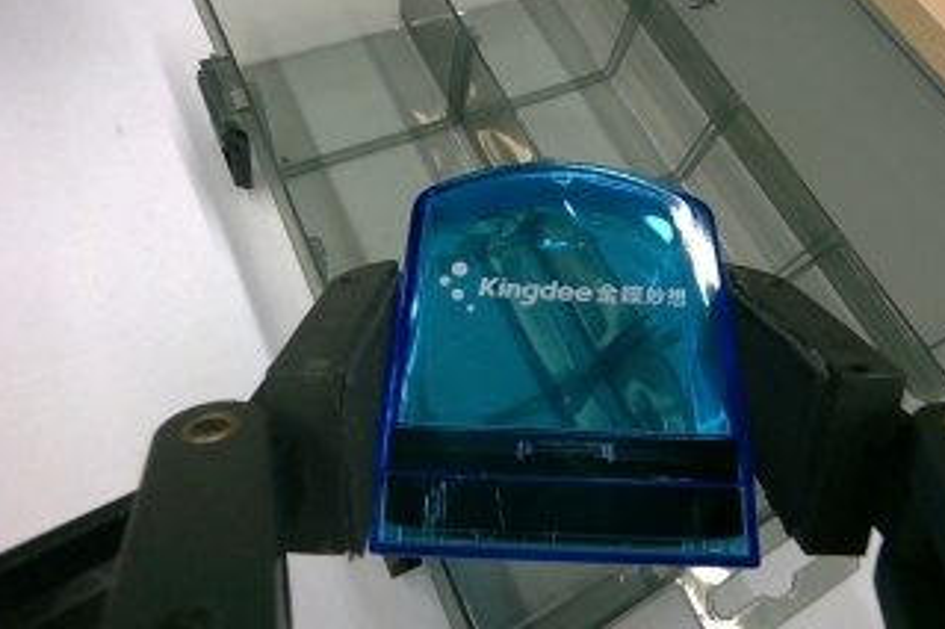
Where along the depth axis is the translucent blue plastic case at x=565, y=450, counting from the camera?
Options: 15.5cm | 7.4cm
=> 7.4cm
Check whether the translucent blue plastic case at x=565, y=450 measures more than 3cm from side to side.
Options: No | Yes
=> Yes
